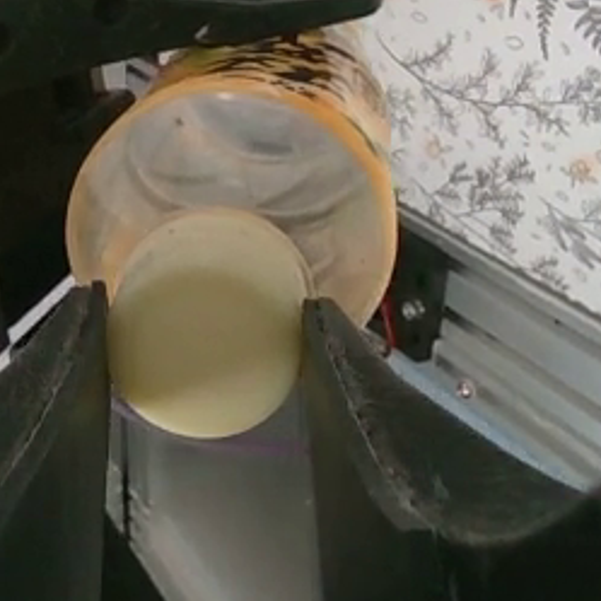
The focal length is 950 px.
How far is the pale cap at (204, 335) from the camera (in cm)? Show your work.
Physical size ≈ 3.5 cm
Endpoints: (192, 435), (221, 207)
Size in the image = √((221 − 192)² + (435 − 207)²) = 230 px
Depth = focal length × physical size ÷ size in the image = 950 × 3.5 ÷ 230 = 14.5 cm
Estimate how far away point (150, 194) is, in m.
0.169
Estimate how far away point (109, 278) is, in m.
0.173
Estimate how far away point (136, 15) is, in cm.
22.8
